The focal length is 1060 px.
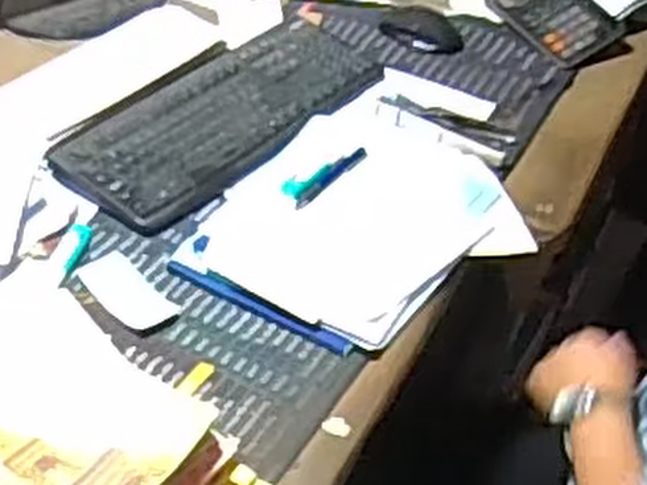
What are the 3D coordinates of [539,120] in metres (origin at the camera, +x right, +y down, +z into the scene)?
(0.269, -0.151, 1.394)

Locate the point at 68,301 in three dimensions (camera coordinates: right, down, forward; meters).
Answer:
(-0.240, 0.055, 0.974)

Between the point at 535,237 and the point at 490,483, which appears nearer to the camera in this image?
the point at 535,237

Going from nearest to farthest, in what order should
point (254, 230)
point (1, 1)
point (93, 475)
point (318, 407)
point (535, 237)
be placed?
point (93, 475), point (318, 407), point (254, 230), point (535, 237), point (1, 1)

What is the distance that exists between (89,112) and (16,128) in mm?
90

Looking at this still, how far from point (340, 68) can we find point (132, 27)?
10.51 inches

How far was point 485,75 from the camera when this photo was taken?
1.456 m

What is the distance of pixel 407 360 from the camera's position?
1.014 meters

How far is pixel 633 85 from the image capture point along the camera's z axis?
4.955 ft

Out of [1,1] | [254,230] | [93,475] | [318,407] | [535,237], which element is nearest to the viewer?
[93,475]

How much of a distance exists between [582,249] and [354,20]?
574 mm

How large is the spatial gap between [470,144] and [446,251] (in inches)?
9.20

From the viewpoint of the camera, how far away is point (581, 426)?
1.006 metres

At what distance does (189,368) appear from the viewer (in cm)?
96.1

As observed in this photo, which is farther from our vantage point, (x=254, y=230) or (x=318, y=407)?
(x=254, y=230)

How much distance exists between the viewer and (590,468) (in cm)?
95.8

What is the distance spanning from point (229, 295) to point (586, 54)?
2.286 feet

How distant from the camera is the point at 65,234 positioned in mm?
1049

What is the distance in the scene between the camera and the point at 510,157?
1318 mm

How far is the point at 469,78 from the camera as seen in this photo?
1451mm

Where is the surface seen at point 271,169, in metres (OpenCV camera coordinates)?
(-0.059, -0.081, 1.193)

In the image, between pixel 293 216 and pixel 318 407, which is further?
pixel 293 216

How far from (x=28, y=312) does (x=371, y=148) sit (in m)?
0.486
